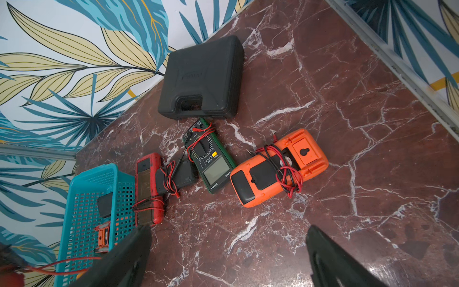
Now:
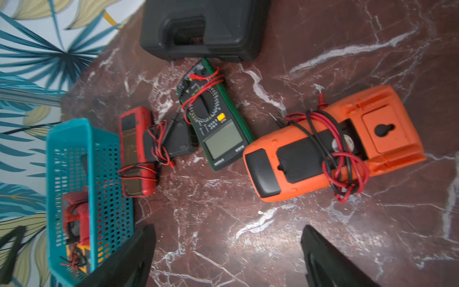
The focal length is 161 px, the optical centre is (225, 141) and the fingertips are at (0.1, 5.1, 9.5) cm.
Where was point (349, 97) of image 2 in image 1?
[286, 135]
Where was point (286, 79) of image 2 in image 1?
[254, 127]
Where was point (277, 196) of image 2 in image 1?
[253, 201]
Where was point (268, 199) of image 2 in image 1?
[248, 204]
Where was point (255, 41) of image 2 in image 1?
[233, 106]
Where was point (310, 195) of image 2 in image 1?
[278, 202]
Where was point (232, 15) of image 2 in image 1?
[217, 94]
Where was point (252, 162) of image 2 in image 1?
[236, 180]
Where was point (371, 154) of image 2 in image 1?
[301, 166]
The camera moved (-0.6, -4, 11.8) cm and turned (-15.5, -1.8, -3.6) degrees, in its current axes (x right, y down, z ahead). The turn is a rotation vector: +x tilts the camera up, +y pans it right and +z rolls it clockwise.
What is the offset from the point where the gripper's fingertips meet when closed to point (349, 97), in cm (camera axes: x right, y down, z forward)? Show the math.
In image 1: (286, 135)
Lens distortion: small
With the camera's turn undone = (286, 135) rotated by (15.5, 1.8, 3.6) degrees = (297, 94)
Shift in x = 297 - 349 = -52 px
Pixels from centre = 297 - 225 = 72 px
Depth = (focal length · move right - pixels from centre · move ahead) / shift = (161 · (-0.6) - 72 · 11.8) / (-52) = (-96.6 - 849.6) / (-52) = -946.2 / (-52) = 18.2 cm
Right of the camera ≈ 14.1 cm
Down from the camera ≈ -4.6 cm
Offset = (right, down, depth) - fingertips = (14.1, -4.6, 18.2) - (0.1, 5.1, 9.5) = (14.0, -9.7, 8.7) cm
Between the fingers? no
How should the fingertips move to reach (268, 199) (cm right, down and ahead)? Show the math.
In image 1: (248, 204)
Lens distortion: small
With the camera's turn undone = (248, 204) rotated by (15.5, 1.8, 3.6) degrees = (249, 159)
Shift in y = 159 - 199 = -40 px
Pixels from centre = 159 - 141 = 18 px
Depth = (focal length · move down - pixels from centre · move ahead) / shift = (161 · (-4) - 18 · 11.8) / (-40) = (-644 - 212.4) / (-40) = -856.4 / (-40) = 21.4 cm
Right of the camera ≈ 5.7 cm
Down from the camera ≈ 7.2 cm
Offset = (right, down, depth) - fingertips = (5.7, 7.2, 21.4) - (0.1, 5.1, 9.5) = (5.6, 2.1, 11.9) cm
Between the fingers? no
